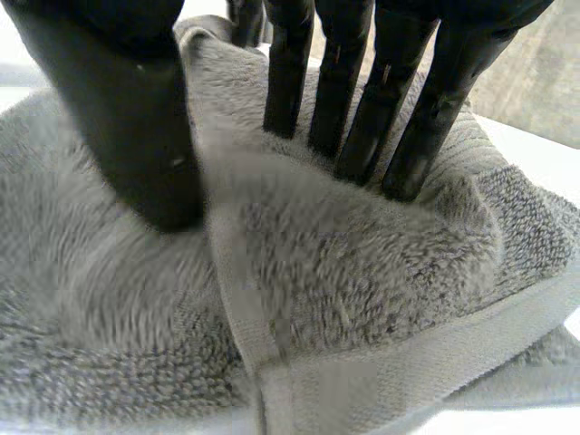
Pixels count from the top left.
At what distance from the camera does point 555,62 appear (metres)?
0.537 metres.
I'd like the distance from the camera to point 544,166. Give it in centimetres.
49.1 centimetres.
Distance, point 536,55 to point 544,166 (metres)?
0.191 metres.
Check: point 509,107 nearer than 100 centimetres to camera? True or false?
True.
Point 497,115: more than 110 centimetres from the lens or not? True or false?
False.
